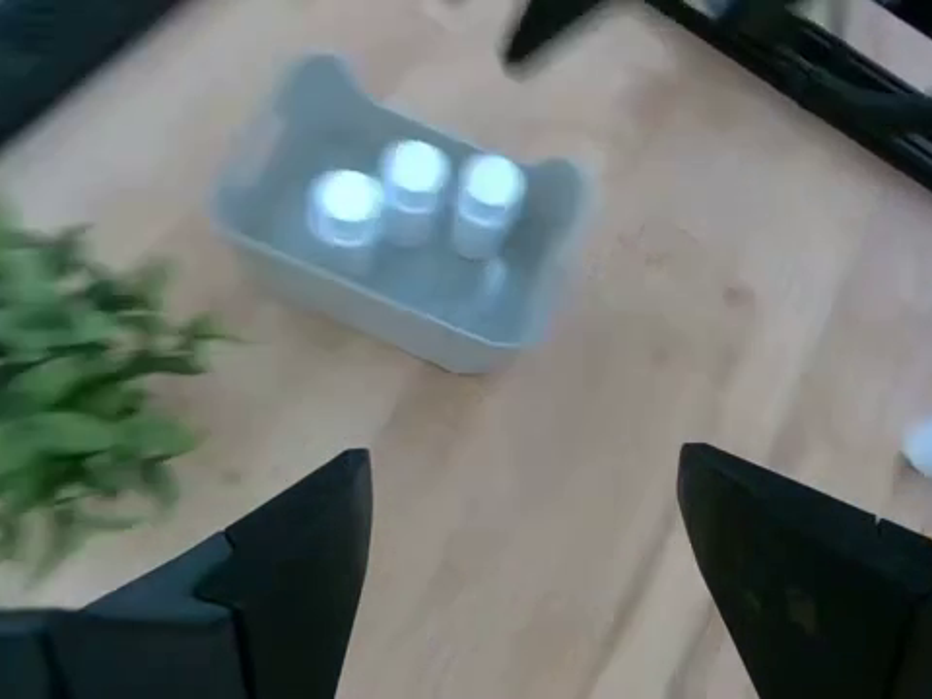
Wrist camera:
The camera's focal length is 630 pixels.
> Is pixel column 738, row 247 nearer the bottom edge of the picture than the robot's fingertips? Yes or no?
No.
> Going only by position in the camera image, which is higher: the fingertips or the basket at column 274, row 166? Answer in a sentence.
In the camera image, the basket at column 274, row 166 appears higher than the fingertips.
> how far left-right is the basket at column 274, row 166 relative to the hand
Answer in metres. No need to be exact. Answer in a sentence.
In the left-right direction, the basket at column 274, row 166 is displaced from the claw by 0.13 m to the left.
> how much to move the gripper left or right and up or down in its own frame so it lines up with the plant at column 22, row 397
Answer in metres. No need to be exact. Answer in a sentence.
To line the gripper up with the plant at column 22, row 397 in its own frame, it should move 0.16 m to the left and 0.03 m down.
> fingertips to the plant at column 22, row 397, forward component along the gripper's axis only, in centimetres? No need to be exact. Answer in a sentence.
Along where the gripper points, the separation between its tips and the plant at column 22, row 397 is 10 cm.
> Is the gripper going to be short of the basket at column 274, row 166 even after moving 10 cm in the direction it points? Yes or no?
yes
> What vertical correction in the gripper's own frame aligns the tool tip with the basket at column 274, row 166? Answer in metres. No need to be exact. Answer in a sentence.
The up/down move of the end effector in its own frame that lines it up with the basket at column 274, row 166 is 0.03 m up.
